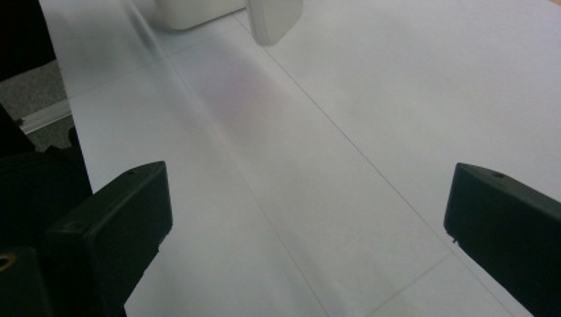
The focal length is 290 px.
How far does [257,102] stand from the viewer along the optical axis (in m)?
0.270

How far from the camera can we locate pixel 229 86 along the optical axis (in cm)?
28.3

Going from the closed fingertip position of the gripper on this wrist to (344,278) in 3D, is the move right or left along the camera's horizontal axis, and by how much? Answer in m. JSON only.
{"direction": "right", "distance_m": 0.033}

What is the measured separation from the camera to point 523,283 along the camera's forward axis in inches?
2.83

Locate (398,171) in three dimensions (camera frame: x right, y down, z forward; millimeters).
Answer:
(93, 10, 225)

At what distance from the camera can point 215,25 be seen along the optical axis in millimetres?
335

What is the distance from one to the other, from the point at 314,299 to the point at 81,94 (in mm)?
293

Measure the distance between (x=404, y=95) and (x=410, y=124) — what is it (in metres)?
0.034

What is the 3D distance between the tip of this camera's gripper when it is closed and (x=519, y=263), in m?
0.069

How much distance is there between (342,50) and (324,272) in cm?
22.2

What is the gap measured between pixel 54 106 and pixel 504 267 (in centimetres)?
157.9

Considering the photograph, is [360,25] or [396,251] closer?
[396,251]

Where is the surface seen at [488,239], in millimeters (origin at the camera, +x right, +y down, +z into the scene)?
(59, 23, 81)

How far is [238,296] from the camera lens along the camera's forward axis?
18.6 centimetres

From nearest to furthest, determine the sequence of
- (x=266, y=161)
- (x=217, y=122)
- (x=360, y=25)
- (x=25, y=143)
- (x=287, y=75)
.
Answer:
(x=266, y=161) < (x=217, y=122) < (x=287, y=75) < (x=360, y=25) < (x=25, y=143)

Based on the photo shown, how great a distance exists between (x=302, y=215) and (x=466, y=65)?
0.224 m

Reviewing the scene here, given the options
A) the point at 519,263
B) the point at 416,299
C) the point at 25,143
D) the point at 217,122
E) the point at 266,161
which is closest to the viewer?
the point at 519,263

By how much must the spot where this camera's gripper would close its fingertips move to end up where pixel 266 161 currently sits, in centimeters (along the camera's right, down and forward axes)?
(-2.0, -0.4, 12.4)

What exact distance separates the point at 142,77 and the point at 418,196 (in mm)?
284

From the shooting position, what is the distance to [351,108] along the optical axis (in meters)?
0.259

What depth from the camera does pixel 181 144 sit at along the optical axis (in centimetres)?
25.0

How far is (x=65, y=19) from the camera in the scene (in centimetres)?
36.0

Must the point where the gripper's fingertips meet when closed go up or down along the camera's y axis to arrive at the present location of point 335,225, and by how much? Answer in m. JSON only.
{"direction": "down", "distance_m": 0.042}

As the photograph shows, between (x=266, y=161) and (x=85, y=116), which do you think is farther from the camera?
(x=85, y=116)

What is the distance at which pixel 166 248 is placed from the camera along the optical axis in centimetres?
20.4

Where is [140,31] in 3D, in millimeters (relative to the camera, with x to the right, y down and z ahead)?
(-165, -151, 339)

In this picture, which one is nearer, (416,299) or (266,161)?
(416,299)
